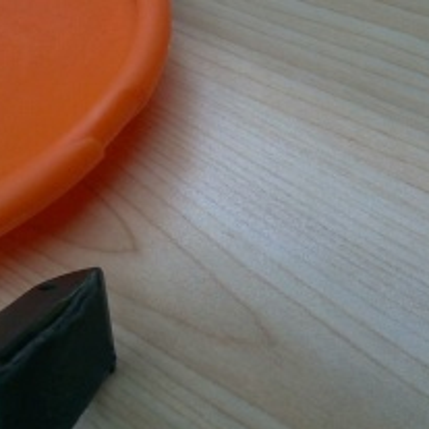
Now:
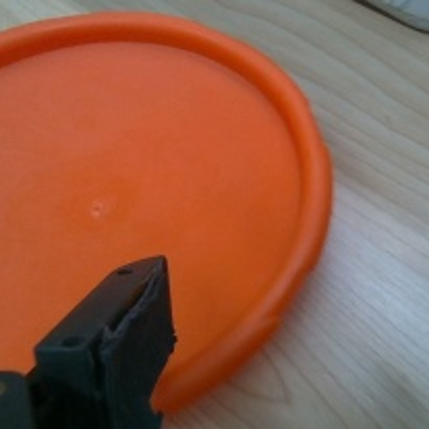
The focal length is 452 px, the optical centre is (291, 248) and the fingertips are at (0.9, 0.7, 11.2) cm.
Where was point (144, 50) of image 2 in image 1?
out of view
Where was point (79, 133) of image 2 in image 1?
out of view
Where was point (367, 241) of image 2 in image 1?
[228, 89]
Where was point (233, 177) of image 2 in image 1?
[69, 36]
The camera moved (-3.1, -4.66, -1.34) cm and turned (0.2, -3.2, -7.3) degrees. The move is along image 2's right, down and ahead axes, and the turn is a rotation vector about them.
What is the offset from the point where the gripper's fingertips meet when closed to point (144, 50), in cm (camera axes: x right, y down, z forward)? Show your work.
In image 1: out of view, so can't triangulate
Depth ≈ 16.6 cm
Right of the camera = (x - centre x) × depth / focal length = (144 - 291) × 16.6 / 452 = -5.4 cm
Down from the camera = (y - centre y) × depth / focal length = (50 - 248) × 16.6 / 452 = -7.3 cm
Offset = (right, down, depth) - fingertips = (-5.4, -7.3, 16.6) - (0.9, 0.7, 11.2) = (-6.3, -8.0, 5.4) cm
Is that point where the fingertips would close? no
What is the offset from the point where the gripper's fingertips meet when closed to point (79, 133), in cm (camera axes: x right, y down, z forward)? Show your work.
In image 1: out of view, so can't triangulate
Depth ≈ 15.8 cm
Right of the camera = (x - centre x) × depth / focal length = (79 - 291) × 15.8 / 452 = -7.4 cm
Down from the camera = (y - centre y) × depth / focal length = (133 - 248) × 15.8 / 452 = -4.0 cm
Offset = (right, down, depth) - fingertips = (-7.4, -4.0, 15.8) - (0.9, 0.7, 11.2) = (-8.3, -4.7, 4.6) cm
Is that point where the fingertips would close? no
